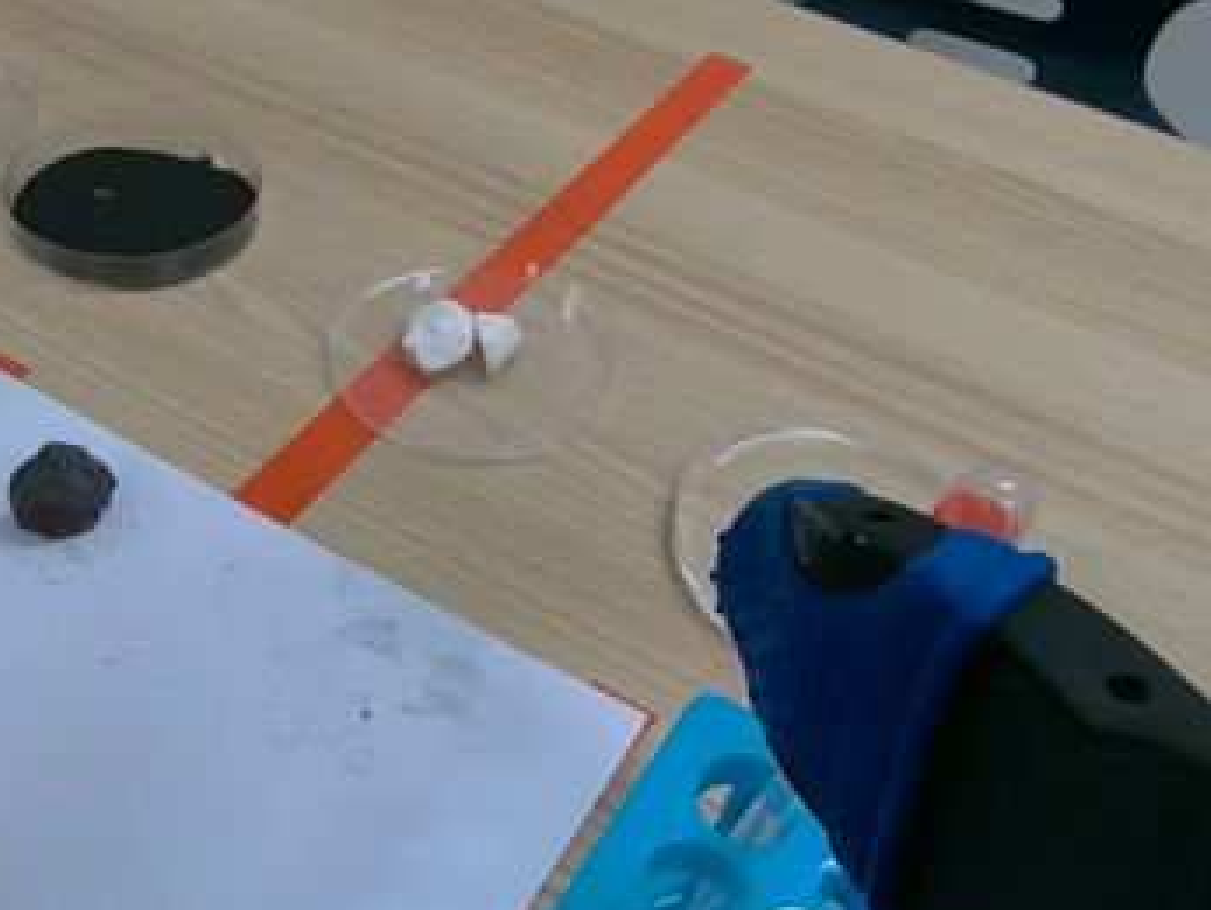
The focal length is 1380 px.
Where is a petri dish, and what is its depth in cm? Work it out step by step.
Location: (467, 414)
Edges: (330, 367), (610, 367)
Apparent size = 610 - 330 = 280 px
Actual size ≈ 8.9 cm
Distance from the camera = focal length × actual size / apparent size = 1380 × 8.9 / 280 = 43.9 cm
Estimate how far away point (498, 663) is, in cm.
35.8
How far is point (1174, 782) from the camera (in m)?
0.08
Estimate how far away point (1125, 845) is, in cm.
8.2
